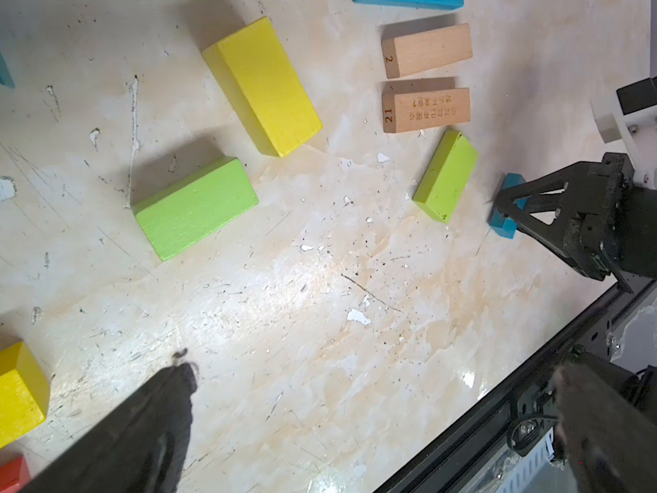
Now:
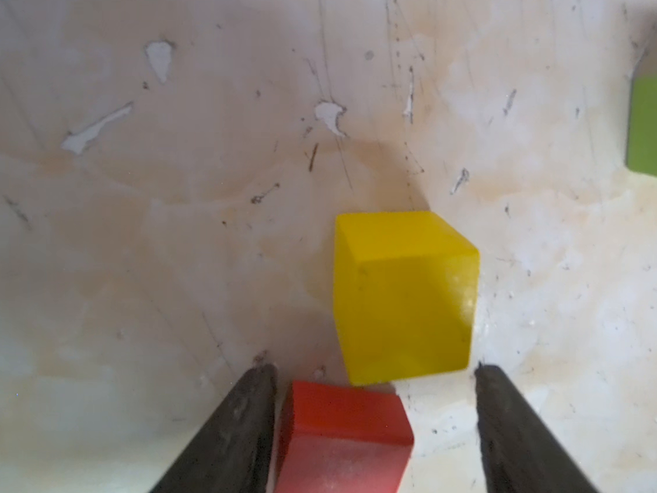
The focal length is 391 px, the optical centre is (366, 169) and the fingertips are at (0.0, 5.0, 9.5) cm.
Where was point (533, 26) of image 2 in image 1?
[38, 217]
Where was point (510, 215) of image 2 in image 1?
[85, 312]
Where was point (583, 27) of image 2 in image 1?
[77, 200]
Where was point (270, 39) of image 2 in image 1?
out of view
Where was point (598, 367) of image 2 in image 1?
[206, 349]
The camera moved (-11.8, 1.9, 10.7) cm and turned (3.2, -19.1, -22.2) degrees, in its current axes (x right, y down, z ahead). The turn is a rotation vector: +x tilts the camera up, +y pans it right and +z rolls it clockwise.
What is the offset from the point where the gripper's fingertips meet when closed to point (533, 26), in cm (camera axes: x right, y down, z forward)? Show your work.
In image 1: (38, 217)
Lens distortion: small
Without the rotation = (38, 217) rotated by (-3.2, 19.1, 22.2) degrees = (216, 146)
Shift in x = 216 - 533 = -317 px
Pixels from centre = 216 - 366 = -150 px
Depth = (focal length · move right - pixels from centre · move ahead) / shift = (391 · (-11.8) - (-150) · 10.7) / (-317) = (-4613.8 - (-1605)) / (-317) = -3008.8 / (-317) = 9.5 cm
Right of the camera ≈ 4.0 cm
Down from the camera ≈ -3.2 cm
Offset = (right, down, depth) - fingertips = (4.0, -3.2, 9.5) - (0.0, 5.0, 9.5) = (4.0, -8.2, 0.0) cm
If I closed now, would that point be between the fingertips? no
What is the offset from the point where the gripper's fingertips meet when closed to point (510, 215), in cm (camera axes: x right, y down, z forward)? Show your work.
In image 1: (85, 312)
Lens distortion: small
Without the rotation = (85, 312) rotated by (-3.2, 19.1, 22.2) degrees = (215, 233)
Shift in x = 215 - 510 = -295 px
Pixels from centre = 215 - 366 = -151 px
Depth = (focal length · move right - pixels from centre · move ahead) / shift = (391 · (-11.8) - (-151) · 10.7) / (-295) = (-4613.8 - (-1615.7)) / (-295) = -2998.1 / (-295) = 10.2 cm
Right of the camera = (x - centre x) · depth / focal length = (510 - 366) · 10.2 / 391 = 3.8 cm
Down from the camera = (y - centre y) · depth / focal length = (215 - 169) · 10.2 / 391 = 1.2 cm
Offset = (right, down, depth) - fingertips = (3.8, 1.2, 10.2) - (0.0, 5.0, 9.5) = (3.8, -3.8, 0.7) cm
If I closed now, would that point be between the fingertips? no
